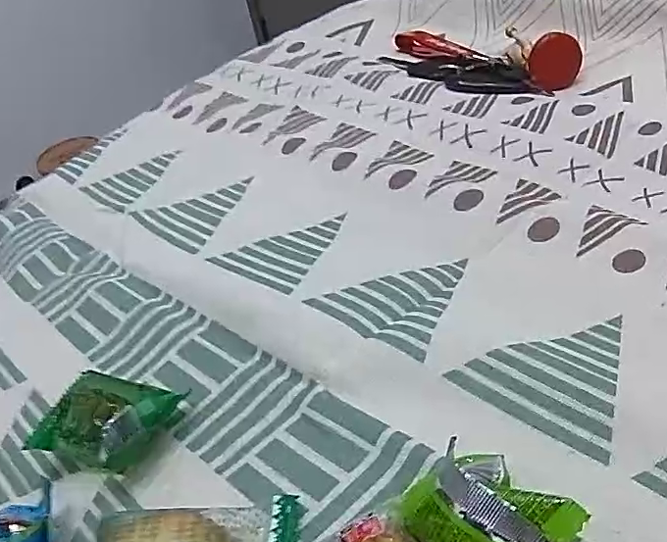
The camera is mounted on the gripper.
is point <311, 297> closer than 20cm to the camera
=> no
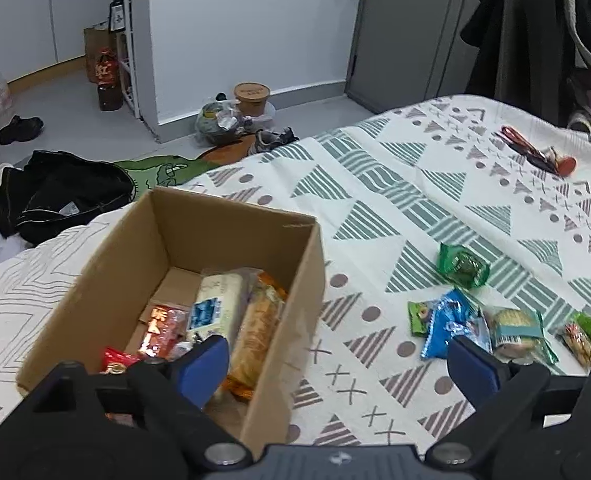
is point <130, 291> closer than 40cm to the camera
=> yes
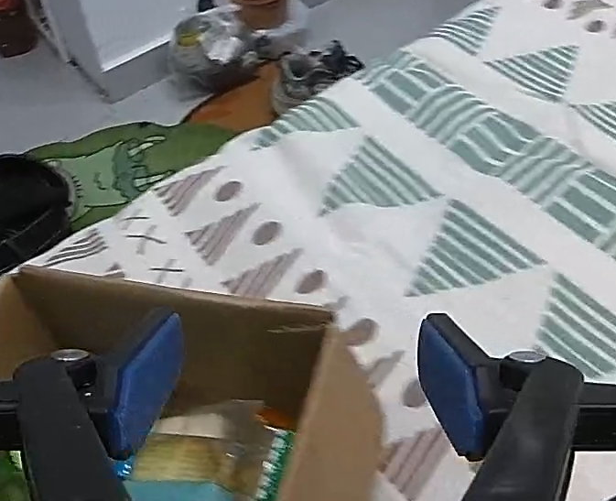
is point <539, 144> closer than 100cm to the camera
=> yes
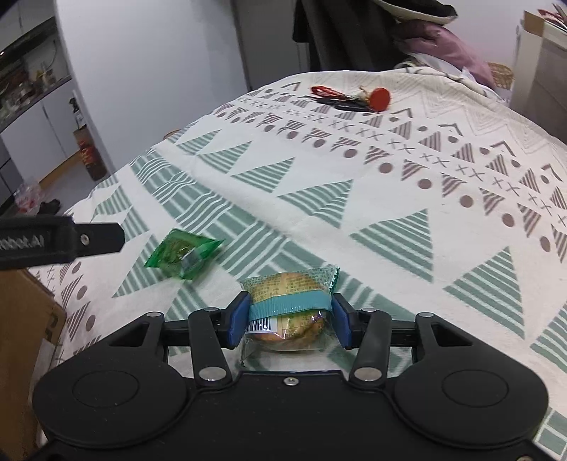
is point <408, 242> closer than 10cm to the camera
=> no
